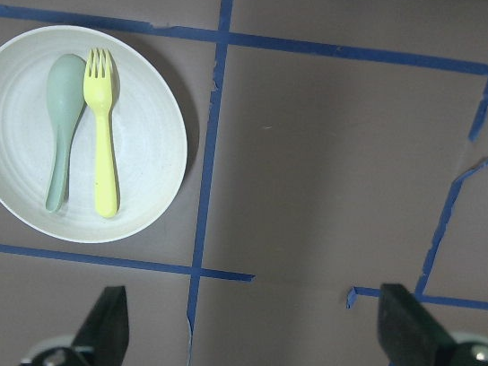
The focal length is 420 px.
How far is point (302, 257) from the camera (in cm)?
43.8
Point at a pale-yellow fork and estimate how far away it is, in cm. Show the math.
Location: (103, 131)
Edges: (99, 48), (103, 216)
Apparent span = sqrt((103 - 99)**2 + (216 - 48)**2) = 168 px
Physical span ~ 15.6 cm
Depth = focal length * physical span / apparent span = 420 * 15.6 / 168 = 39.0 cm
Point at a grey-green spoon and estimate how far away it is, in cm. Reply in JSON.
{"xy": [63, 122], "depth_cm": 38.1}
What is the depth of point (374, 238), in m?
0.43
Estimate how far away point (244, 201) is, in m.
0.42
